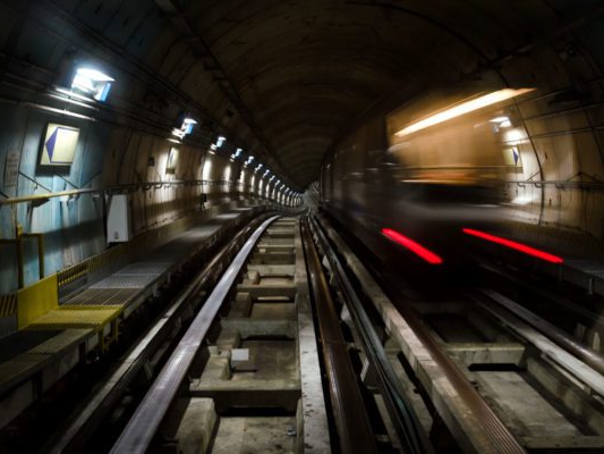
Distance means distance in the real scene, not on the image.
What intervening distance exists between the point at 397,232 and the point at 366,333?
6.40 ft

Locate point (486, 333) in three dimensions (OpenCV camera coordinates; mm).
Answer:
(2694, 1545, 7935)

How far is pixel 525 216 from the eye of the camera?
14.4 m

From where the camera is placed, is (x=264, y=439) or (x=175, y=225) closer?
(x=264, y=439)

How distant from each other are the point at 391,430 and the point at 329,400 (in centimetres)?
64

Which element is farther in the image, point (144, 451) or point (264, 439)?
point (264, 439)

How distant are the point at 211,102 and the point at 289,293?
6504mm

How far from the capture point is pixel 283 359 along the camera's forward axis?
7207 millimetres

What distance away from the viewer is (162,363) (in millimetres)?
6543

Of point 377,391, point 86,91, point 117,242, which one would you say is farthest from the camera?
point 117,242

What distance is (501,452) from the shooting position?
152 inches

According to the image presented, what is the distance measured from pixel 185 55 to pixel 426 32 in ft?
16.4

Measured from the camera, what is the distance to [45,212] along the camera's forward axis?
7.18 metres

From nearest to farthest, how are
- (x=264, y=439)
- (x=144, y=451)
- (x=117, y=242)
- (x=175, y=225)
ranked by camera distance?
(x=144, y=451) → (x=264, y=439) → (x=117, y=242) → (x=175, y=225)

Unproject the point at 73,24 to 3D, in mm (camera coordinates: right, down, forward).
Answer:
(-2563, -2267, 6214)

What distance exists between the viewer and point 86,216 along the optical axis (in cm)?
852

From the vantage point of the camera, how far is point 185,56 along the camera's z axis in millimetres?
10425

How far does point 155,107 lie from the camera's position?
411 inches

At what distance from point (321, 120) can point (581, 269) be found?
1669cm

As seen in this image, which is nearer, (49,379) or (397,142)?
(49,379)

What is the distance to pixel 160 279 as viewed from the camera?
874cm

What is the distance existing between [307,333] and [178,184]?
28.6 feet

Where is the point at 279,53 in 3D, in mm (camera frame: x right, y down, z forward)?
(-552, -4233, 13455)
